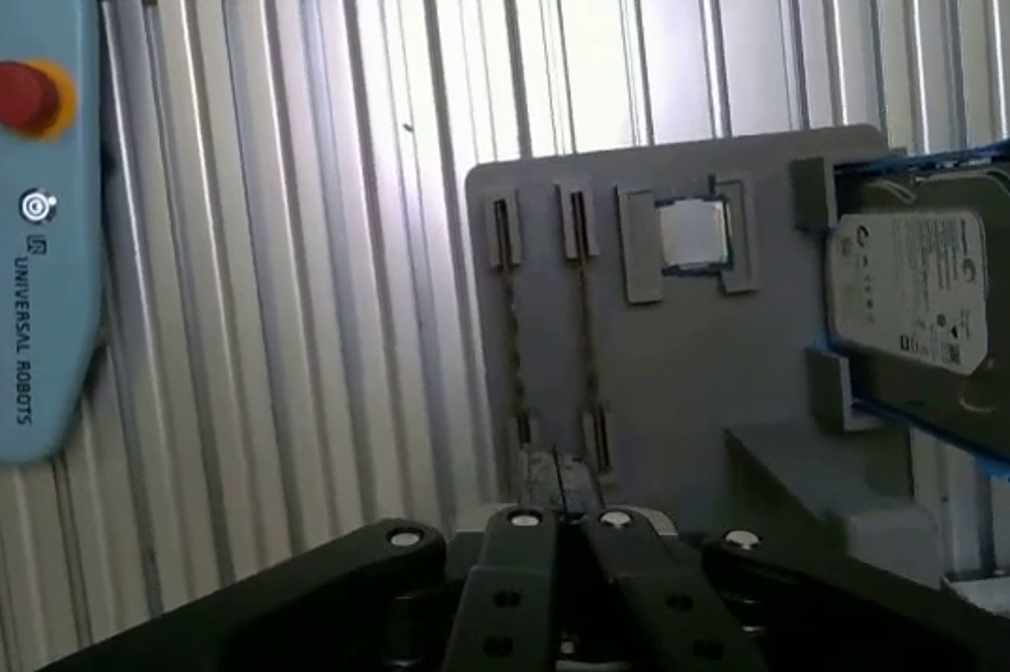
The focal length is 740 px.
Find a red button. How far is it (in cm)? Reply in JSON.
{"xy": [19, 96], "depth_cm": 31.9}
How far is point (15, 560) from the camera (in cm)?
38.8
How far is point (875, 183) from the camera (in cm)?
30.9
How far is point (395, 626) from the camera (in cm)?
10.3
